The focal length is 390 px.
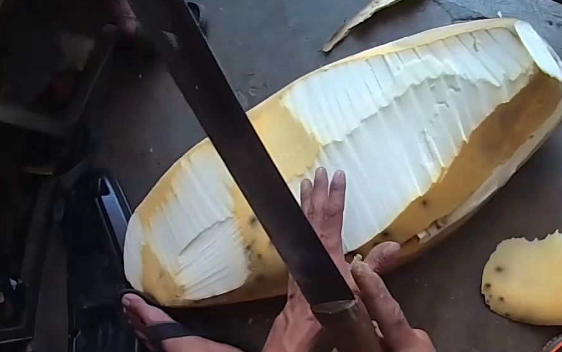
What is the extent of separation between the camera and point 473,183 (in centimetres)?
42.7

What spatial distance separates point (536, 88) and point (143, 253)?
60.6 cm

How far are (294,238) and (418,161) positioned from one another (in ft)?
0.887

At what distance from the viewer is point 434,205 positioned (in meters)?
0.437

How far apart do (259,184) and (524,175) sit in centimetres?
46.5

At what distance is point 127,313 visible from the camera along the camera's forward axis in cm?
58.2

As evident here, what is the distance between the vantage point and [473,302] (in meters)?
0.471

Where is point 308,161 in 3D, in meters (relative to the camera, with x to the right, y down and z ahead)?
(0.036, -0.019, 0.505)

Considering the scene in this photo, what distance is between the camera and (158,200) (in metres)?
0.596

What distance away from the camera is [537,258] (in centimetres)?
44.2

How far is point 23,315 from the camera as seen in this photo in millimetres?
822

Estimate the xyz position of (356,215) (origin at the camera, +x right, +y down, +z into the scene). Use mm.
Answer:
(94, 49, 471)

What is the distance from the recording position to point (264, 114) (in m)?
0.556

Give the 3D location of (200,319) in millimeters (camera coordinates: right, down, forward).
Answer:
(-134, 221, 577)

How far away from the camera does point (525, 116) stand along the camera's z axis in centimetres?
38.1

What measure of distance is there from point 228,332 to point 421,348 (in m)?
0.400
